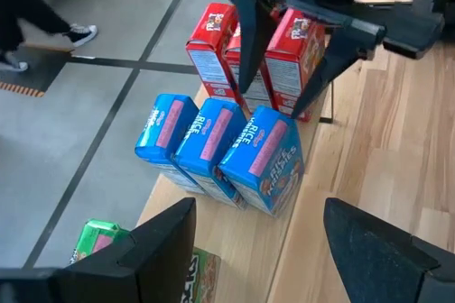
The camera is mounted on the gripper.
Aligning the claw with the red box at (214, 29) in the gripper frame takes four centimetres to the left and eight centimetres up.
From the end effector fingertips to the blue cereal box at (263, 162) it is fourteen centimetres.
